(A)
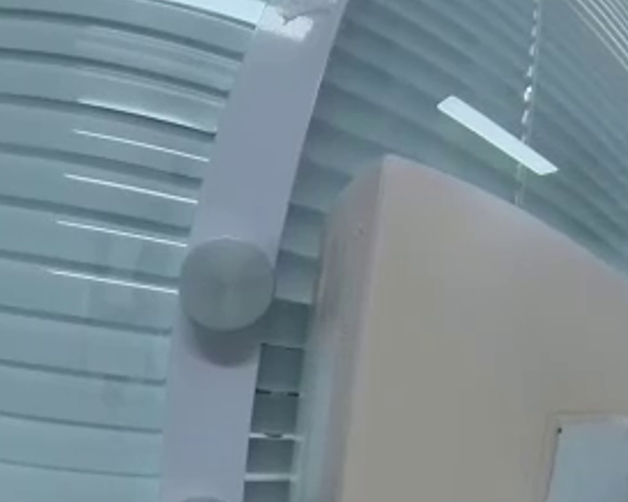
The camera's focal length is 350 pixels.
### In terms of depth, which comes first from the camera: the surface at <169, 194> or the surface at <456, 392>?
surface at <456, 392>

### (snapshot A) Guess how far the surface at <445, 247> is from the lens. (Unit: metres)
0.085

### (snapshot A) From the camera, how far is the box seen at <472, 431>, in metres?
0.074

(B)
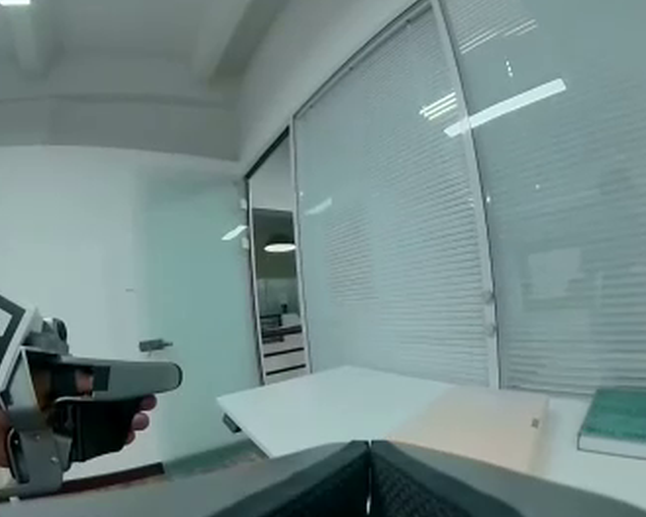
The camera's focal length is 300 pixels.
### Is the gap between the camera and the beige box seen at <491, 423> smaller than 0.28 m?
no

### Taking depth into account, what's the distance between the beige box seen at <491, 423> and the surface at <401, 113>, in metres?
1.126

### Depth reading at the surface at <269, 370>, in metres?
2.397

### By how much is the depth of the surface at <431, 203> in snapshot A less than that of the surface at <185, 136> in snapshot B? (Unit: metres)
2.508

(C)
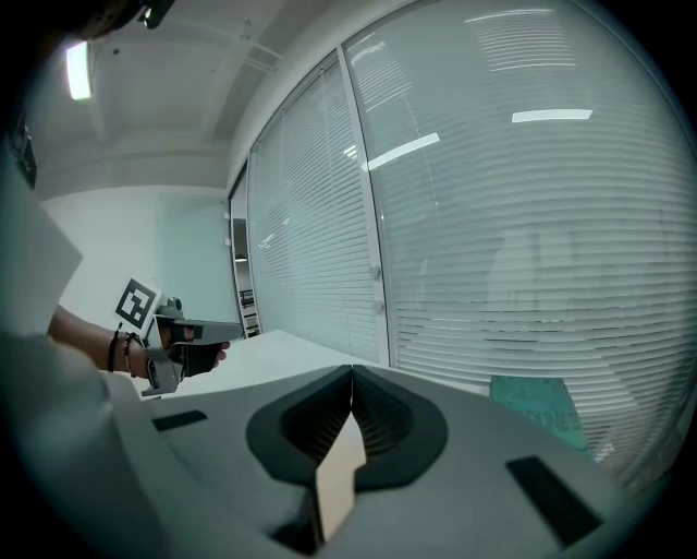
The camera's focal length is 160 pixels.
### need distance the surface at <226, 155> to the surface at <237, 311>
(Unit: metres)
2.324

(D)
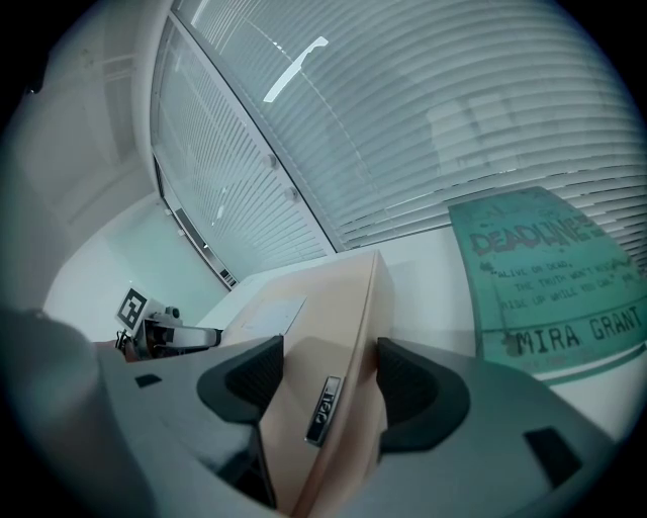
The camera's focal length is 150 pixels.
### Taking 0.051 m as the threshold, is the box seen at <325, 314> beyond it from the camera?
yes

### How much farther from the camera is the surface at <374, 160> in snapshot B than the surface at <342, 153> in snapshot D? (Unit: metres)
0.976

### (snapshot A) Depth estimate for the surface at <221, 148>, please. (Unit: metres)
0.135

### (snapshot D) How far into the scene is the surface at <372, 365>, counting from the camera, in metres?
0.099

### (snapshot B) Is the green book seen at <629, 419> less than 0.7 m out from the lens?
yes

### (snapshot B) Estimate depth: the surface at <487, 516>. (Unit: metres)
0.044

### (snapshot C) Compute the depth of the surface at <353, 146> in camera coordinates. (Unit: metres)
0.477

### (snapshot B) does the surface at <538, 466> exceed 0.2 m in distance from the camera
yes

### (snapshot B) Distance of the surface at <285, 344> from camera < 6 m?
yes

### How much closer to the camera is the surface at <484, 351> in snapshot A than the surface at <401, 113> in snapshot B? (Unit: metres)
1.040

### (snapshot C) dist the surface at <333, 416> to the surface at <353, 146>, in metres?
0.673

